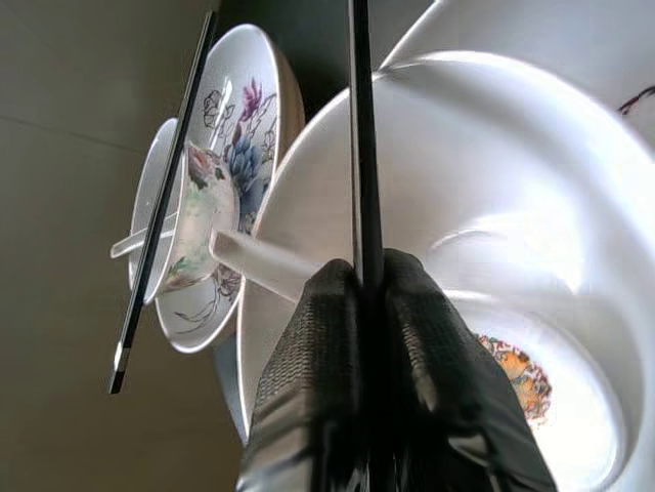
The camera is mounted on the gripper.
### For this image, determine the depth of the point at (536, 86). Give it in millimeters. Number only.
91

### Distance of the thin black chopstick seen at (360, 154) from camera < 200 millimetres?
Yes.

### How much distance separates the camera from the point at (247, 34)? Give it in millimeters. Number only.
246

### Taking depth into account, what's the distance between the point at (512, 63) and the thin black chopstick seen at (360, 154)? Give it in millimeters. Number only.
39

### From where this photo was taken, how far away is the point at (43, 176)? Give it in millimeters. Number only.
420

